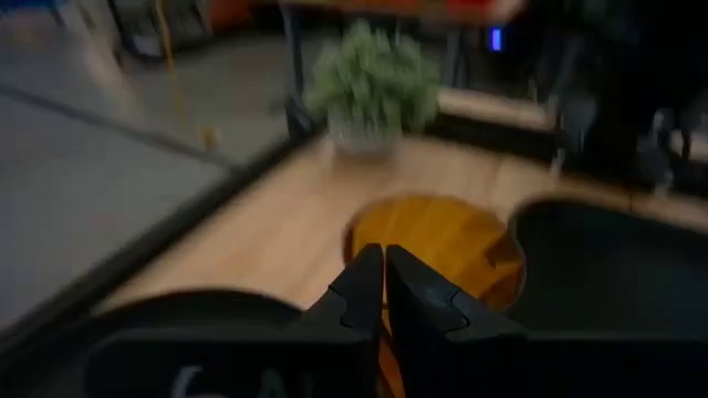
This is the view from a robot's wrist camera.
The side-to-side move that centers the gripper on the cup at (x=443, y=249) is 1.3 inches to the right.
Only counting the approach direction, the cup at (x=443, y=249) is forward of the fingertip plane by 2.7 inches.
